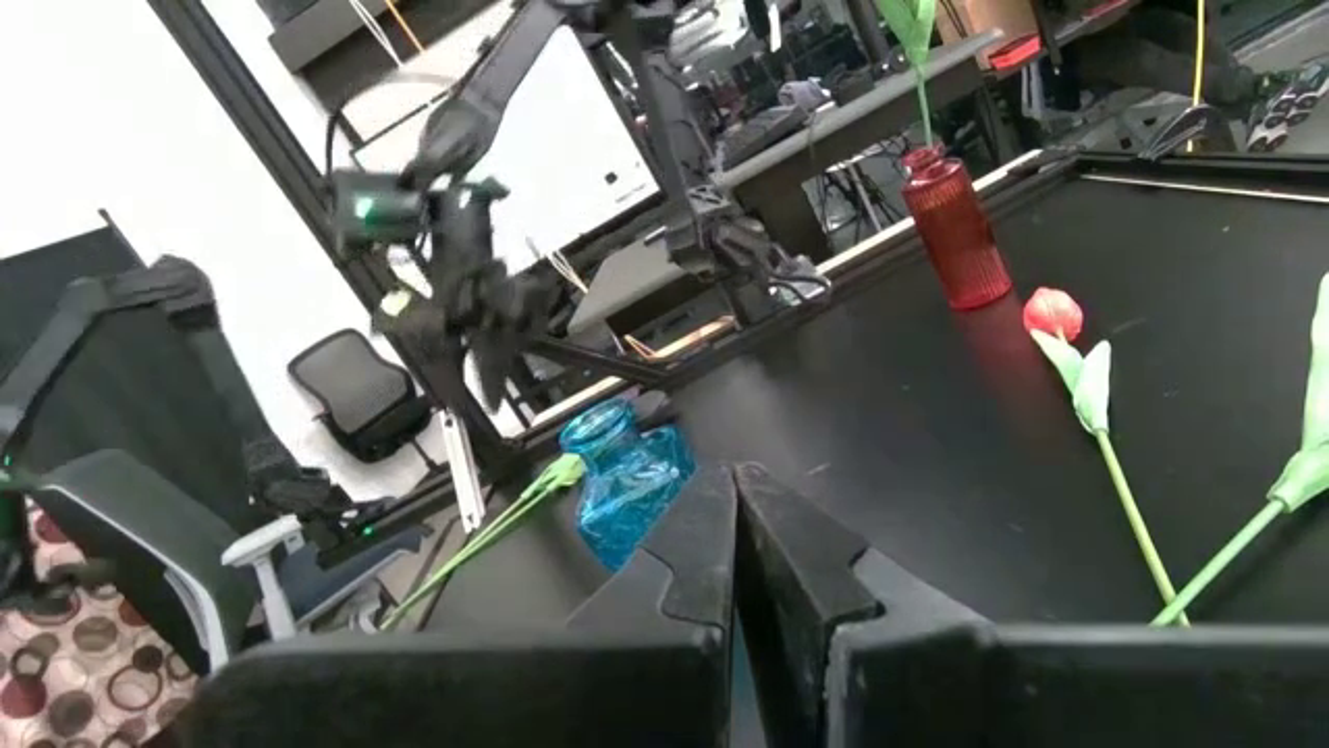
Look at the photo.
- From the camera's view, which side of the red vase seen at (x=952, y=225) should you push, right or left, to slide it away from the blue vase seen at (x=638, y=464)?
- left
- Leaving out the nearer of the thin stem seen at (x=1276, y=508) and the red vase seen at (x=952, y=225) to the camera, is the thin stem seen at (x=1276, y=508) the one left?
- no
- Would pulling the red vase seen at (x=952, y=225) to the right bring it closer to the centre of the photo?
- no
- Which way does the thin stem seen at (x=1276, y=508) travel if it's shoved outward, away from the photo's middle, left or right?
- right
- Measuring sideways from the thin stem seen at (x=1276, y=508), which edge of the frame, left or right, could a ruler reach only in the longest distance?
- left
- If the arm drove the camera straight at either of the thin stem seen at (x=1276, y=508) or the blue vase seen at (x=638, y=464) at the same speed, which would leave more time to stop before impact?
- the blue vase
